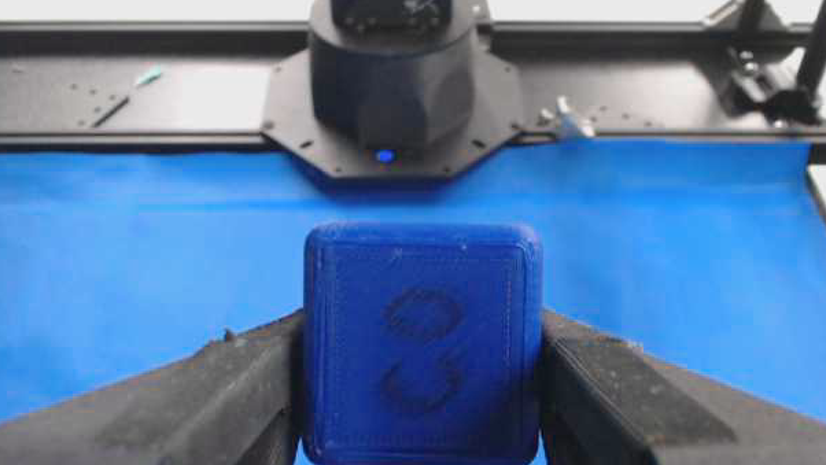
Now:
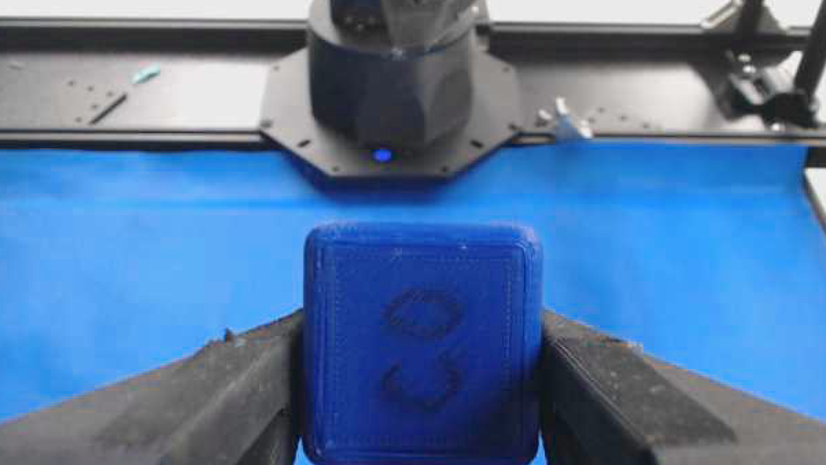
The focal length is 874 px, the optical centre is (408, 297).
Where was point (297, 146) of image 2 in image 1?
[298, 147]
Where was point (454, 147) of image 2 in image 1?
[455, 147]
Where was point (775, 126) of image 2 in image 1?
[778, 123]
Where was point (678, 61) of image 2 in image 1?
[680, 58]
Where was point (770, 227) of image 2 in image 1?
[773, 224]
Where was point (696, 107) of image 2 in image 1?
[698, 105]
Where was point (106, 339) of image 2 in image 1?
[107, 341]
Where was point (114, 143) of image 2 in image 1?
[116, 145]
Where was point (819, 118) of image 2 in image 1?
[822, 115]
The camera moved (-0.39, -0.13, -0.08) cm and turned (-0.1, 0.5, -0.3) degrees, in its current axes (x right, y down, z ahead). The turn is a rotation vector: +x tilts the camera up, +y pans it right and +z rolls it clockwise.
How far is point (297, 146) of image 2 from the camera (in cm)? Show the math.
Match in image 1: (298, 147)
Lens distortion: small
Without the rotation = (298, 147) rotated by (0.1, -0.5, 0.3) degrees = (291, 145)
Parallax in x = 291 - 297 = -6 px, too small to triangulate
Depth ≈ 64.4 cm
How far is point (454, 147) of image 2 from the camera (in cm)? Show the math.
Match in image 1: (455, 147)
Lens distortion: small
Without the rotation = (455, 147) rotated by (0.1, -0.5, 0.3) degrees = (448, 146)
Parallax in x = 448 - 454 = -6 px, too small to triangulate
Depth ≈ 64.5 cm
